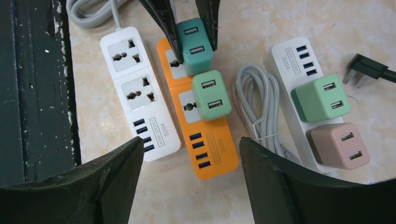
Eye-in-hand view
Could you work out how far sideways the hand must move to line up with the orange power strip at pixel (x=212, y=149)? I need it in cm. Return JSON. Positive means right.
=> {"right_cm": 1.8}
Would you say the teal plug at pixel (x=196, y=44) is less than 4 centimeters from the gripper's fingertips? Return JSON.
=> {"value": false}
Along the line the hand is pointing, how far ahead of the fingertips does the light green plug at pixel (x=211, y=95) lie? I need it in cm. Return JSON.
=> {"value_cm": 4.0}
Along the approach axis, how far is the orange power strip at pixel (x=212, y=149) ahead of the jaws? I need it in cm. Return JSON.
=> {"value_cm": 2.4}
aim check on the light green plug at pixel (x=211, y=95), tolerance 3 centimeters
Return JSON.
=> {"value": true}
